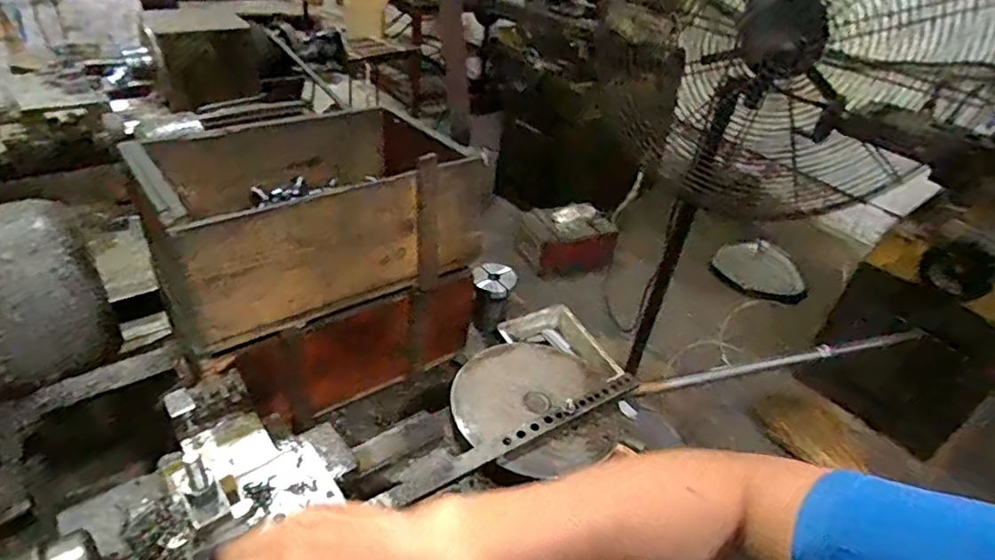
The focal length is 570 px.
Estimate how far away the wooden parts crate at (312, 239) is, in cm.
70.6
